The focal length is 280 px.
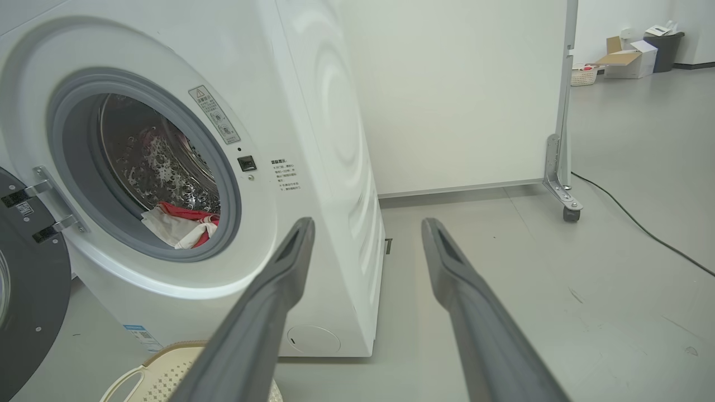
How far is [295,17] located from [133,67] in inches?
8.56

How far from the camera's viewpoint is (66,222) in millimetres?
487

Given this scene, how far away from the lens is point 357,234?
22.32 inches

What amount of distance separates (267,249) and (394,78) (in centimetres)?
69.2

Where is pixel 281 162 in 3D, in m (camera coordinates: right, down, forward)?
(-0.096, -0.079, 0.359)

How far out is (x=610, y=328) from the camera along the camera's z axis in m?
0.535

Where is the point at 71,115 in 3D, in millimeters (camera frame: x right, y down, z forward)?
(-429, -163, 398)

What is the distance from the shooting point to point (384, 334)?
64.7 cm

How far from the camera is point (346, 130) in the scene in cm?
56.8

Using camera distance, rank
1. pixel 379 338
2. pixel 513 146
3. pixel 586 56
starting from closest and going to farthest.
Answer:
pixel 379 338 < pixel 513 146 < pixel 586 56

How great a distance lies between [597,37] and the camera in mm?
2377

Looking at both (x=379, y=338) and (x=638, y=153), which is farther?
(x=638, y=153)

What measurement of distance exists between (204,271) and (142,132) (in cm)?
29.2

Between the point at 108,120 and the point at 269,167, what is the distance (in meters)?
0.346

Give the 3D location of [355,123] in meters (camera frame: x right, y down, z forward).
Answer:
(0.003, -0.246, 0.682)

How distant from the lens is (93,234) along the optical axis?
516 millimetres

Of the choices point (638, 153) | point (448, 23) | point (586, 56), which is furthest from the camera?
point (586, 56)

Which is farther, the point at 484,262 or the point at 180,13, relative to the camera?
the point at 484,262

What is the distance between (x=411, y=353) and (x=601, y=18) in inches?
135.94

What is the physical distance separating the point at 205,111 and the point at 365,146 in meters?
0.483

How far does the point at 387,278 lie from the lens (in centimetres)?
80.4

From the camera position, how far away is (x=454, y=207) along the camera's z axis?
1.049 m

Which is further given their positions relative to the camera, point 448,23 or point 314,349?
point 448,23
